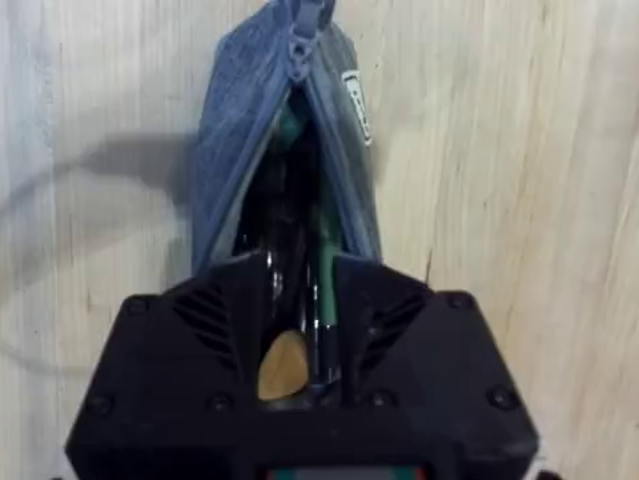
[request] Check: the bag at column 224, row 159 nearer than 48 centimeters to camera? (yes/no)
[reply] Yes.
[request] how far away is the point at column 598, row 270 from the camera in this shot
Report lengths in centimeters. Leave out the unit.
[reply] 35.5
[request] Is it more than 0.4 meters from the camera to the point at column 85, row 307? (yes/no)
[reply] No.
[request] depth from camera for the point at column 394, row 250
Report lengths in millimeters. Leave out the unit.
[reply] 315
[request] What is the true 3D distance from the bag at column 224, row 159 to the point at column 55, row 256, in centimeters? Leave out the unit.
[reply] 13.4
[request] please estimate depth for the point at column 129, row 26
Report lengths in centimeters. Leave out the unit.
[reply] 25.3
